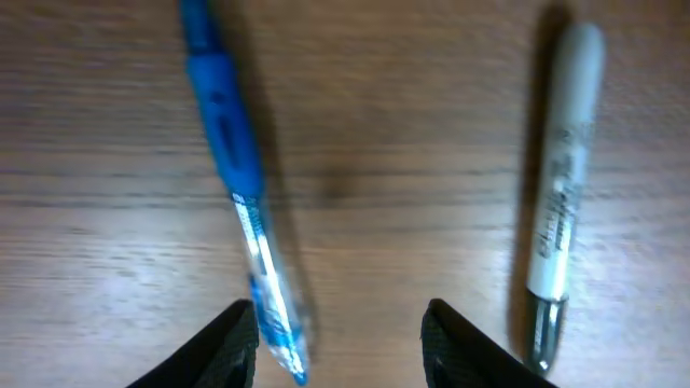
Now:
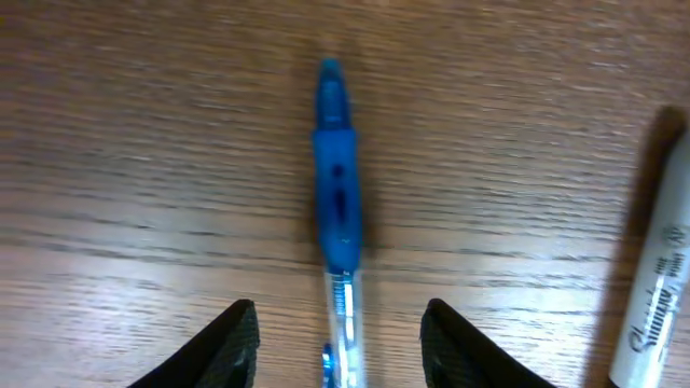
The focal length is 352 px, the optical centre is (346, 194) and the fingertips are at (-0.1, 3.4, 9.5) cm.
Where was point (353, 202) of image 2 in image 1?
[238, 127]
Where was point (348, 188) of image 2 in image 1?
[231, 115]
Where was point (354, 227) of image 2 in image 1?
[246, 156]
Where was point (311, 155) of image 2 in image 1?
[190, 86]
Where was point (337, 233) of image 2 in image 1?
[230, 162]
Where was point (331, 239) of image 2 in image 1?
[223, 166]
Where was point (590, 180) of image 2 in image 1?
[482, 90]
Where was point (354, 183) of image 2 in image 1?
[237, 109]
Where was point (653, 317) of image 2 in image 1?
[558, 223]
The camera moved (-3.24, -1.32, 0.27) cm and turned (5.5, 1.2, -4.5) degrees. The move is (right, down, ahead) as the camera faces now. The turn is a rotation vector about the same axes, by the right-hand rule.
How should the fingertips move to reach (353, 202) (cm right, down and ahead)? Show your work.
In image 1: (238, 127)
Lens distortion: small
With the camera's turn undone = (238, 127) rotated by (-5.5, -1.2, 4.5) degrees = (236, 153)
Shift in x = 236 - 353 = -117 px
Pixels from centre = 236 - 346 = -110 px
Depth = (focal length * move right - pixels from centre * move ahead) / shift = (352 * (-3.24) - (-110) * 0.27) / (-117) = (-1140.48 - (-29.7)) / (-117) = -1110.78 / (-117) = 9.5 cm
Right of the camera = (x - centre x) * depth / focal length = (353 - 346) * 9.5 / 352 = 0.2 cm
Down from the camera = (y - centre y) * depth / focal length = (202 - 194) * 9.5 / 352 = 0.2 cm
From the fingertips = (right, down, depth) - fingertips = (0.2, 0.2, 9.5) - (-0.1, 3.4, 9.5) = (0.3, -3.2, 0.0) cm
Between the fingers? no
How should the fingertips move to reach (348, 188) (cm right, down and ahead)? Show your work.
In image 1: (231, 115)
Lens distortion: small
With the camera's turn undone = (231, 115) rotated by (-5.5, -1.2, 4.5) degrees = (230, 140)
Shift in x = 230 - 348 = -118 px
Pixels from centre = 230 - 346 = -116 px
Depth = (focal length * move right - pixels from centre * move ahead) / shift = (352 * (-3.24) - (-116) * 0.27) / (-118) = (-1140.48 - (-31.32)) / (-118) = -1109.16 / (-118) = 9.4 cm
Right of the camera = (x - centre x) * depth / focal length = (348 - 346) * 9.4 / 352 = 0.1 cm
Down from the camera = (y - centre y) * depth / focal length = (188 - 194) * 9.4 / 352 = -0.2 cm
From the fingertips = (right, down, depth) - fingertips = (0.1, -0.2, 9.4) - (-0.1, 3.4, 9.5) = (0.2, -3.6, -0.1) cm
Between the fingers? no
